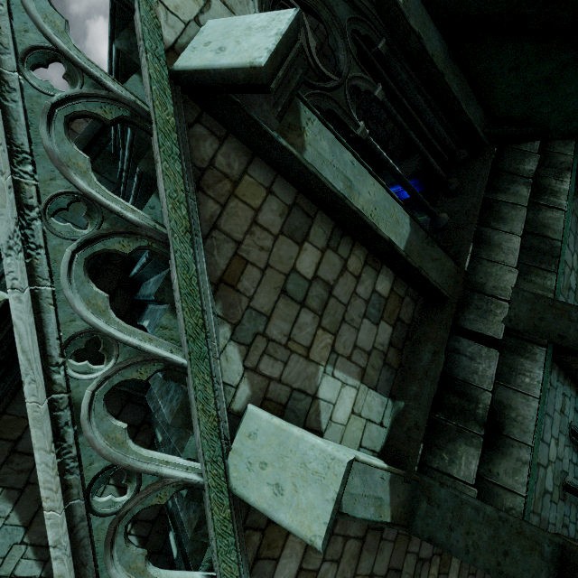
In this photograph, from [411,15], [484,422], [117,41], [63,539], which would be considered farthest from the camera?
[411,15]

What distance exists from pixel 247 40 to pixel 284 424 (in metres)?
3.46

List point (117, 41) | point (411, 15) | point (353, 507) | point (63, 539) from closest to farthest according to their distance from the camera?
point (63, 539)
point (117, 41)
point (353, 507)
point (411, 15)

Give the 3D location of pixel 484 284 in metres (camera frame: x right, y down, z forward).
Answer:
(3.14, -0.08, 4.64)

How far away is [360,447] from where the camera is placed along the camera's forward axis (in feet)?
12.7

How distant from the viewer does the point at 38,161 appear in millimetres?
2160

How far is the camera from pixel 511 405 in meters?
4.02

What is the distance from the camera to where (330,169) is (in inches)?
128

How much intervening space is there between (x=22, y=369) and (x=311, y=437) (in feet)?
7.66

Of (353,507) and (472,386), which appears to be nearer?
(353,507)

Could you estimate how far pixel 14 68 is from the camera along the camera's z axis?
207 cm

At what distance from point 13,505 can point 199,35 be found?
6.11 metres

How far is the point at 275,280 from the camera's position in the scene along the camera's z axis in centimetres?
329

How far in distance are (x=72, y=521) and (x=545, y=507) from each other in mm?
6352

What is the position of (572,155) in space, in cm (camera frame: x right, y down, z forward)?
(524, -246, 534)

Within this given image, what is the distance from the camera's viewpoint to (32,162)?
2.13 metres

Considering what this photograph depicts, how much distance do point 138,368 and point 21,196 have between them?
1.52 metres

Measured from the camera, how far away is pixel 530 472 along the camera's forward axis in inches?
150

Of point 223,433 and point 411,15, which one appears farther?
point 411,15

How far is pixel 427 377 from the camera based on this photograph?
13.4 ft

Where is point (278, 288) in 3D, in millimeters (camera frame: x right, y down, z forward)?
(-119, -5, 3309)

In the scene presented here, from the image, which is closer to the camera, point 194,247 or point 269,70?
point 269,70

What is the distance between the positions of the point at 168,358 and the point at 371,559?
3.96 m
